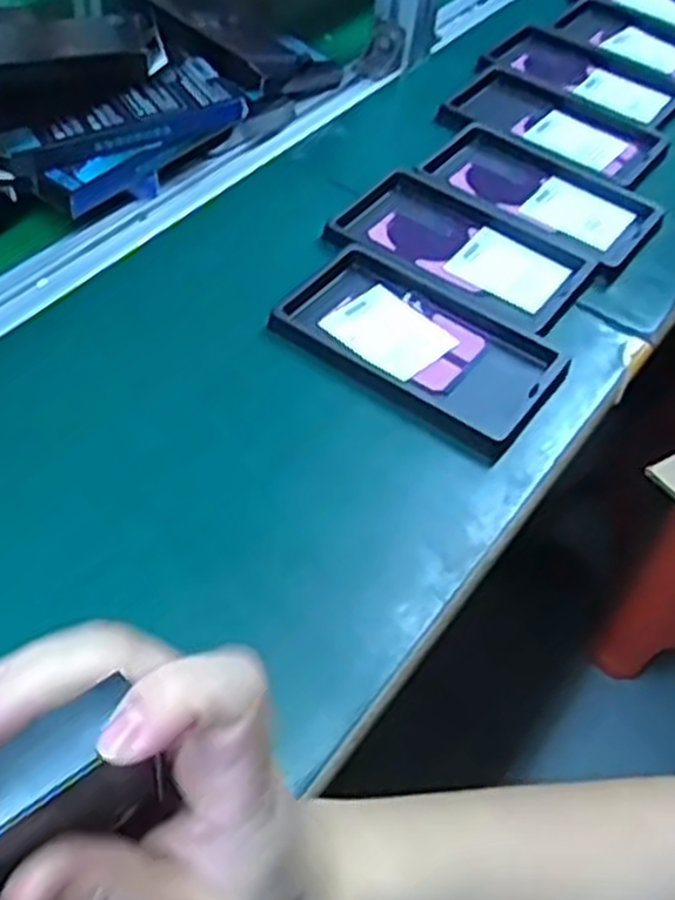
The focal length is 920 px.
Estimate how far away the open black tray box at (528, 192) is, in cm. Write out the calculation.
Edge pixels: (452, 141), (639, 247)
True size: about 15.2 cm
Size in the image = sqrt((639 - 452)^2 + (247 - 141)^2) = 215 px
Distance from the camera = focal length * true size / size in the image = 920 * 15.2 / 215 = 65.0 cm
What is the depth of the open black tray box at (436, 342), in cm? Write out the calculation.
Edge pixels: (312, 277), (535, 414)
True size: about 15.5 cm
Size in the image = sqrt((535 - 312)^2 + (414 - 277)^2) = 262 px
Distance from the camera = focal length * true size / size in the image = 920 * 15.5 / 262 = 54.4 cm
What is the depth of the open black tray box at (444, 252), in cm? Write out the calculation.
Edge pixels: (357, 201), (573, 301)
True size: about 15.7 cm
Size in the image = sqrt((573 - 357)^2 + (301 - 201)^2) = 238 px
Distance from the camera = focal length * true size / size in the image = 920 * 15.7 / 238 = 60.7 cm
